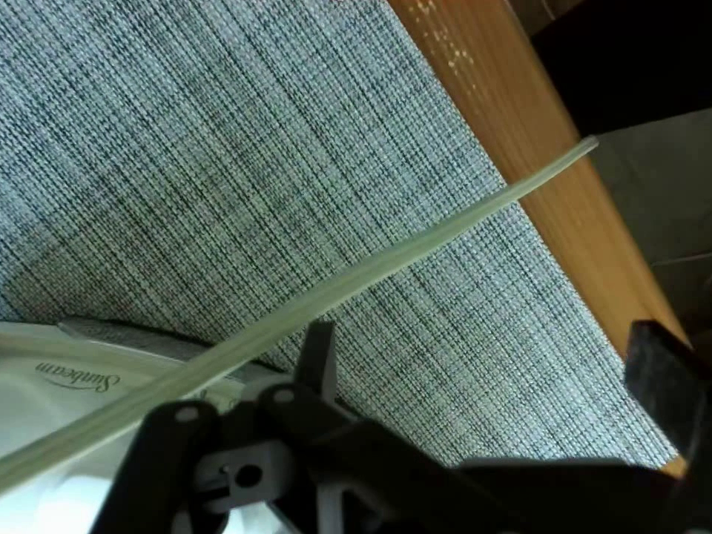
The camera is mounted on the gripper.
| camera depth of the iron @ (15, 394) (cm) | 21.2 |
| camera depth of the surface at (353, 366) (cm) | 27.3 |
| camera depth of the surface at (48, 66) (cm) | 24.9 |
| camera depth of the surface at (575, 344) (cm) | 28.4 |
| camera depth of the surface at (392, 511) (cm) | 7.9 |
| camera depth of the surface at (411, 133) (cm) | 26.6 |
